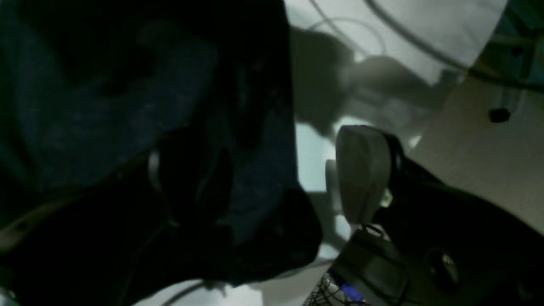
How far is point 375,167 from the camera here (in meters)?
0.07

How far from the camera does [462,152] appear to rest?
1.00 meters

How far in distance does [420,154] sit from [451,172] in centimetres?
16.0

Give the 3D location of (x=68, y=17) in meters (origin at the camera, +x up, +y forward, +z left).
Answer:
(0.100, 0.163, 0.150)

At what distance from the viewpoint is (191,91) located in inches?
7.06

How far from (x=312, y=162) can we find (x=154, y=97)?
0.453 ft

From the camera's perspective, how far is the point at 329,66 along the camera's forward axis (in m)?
0.21

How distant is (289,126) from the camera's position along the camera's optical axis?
0.649 ft

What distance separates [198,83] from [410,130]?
0.19m

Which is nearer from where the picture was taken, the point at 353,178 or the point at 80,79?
the point at 353,178

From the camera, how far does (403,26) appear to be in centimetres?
22.0

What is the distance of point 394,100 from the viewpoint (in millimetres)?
216

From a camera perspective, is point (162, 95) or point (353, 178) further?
point (162, 95)

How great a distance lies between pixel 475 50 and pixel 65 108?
0.37m

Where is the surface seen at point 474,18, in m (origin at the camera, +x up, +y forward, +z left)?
(0.139, 0.231, -0.202)

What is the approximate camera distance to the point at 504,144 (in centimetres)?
101.7

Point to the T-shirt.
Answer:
[85, 106]
